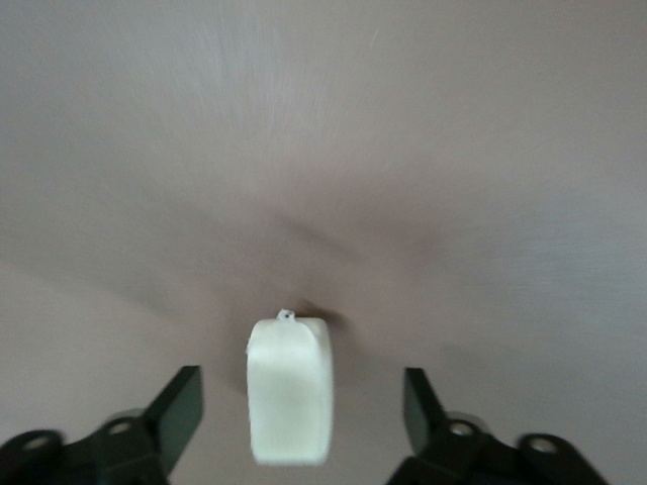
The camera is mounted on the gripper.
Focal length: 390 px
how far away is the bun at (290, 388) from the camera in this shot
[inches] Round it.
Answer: 7 inches.
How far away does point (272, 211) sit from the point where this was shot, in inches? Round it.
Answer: 7 inches.
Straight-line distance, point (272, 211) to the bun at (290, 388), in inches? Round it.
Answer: 3 inches.
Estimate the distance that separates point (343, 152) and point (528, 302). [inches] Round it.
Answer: 5 inches.
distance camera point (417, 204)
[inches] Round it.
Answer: 7 inches.
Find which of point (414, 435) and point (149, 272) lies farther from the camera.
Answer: Point (149, 272).
